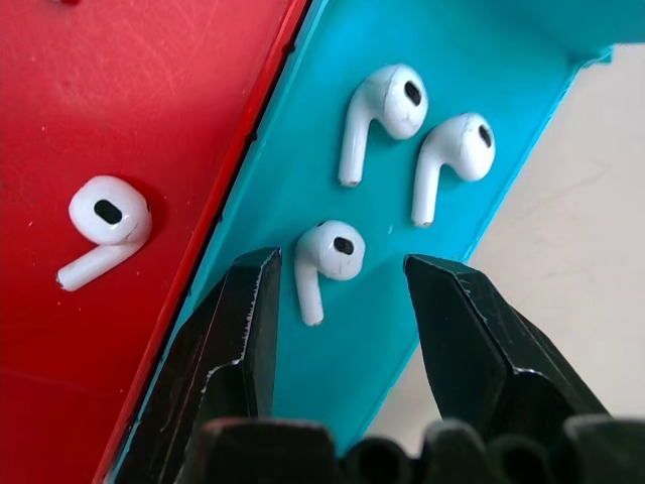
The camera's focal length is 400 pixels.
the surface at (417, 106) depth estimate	9 cm
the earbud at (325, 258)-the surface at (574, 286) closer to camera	the earbud at (325, 258)
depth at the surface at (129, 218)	8 cm
